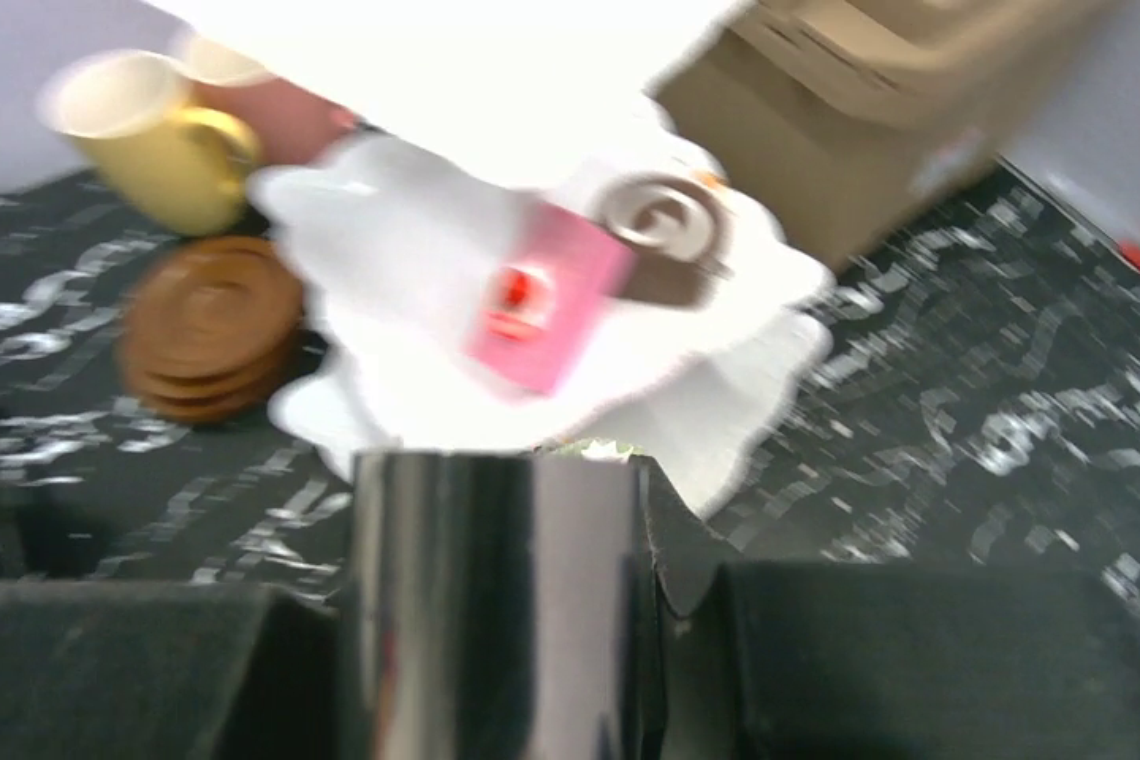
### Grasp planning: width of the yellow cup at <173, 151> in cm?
8.2 cm.

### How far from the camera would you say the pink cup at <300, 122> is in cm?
47.2 cm.

